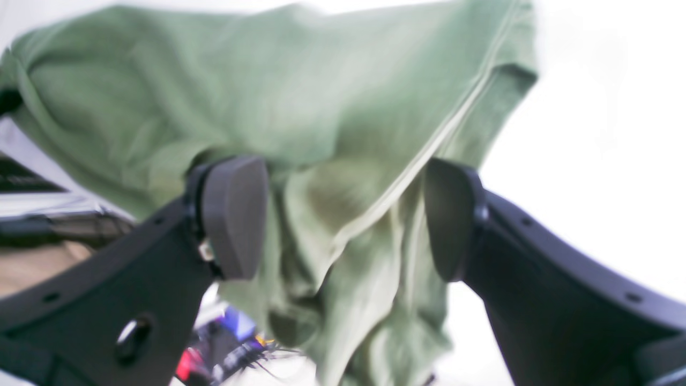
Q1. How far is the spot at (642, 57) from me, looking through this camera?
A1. 15.8 centimeters

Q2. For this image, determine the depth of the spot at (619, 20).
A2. 15.8 centimeters

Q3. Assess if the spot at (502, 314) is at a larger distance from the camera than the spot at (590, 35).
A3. No

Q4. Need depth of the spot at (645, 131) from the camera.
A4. 16.2 centimeters

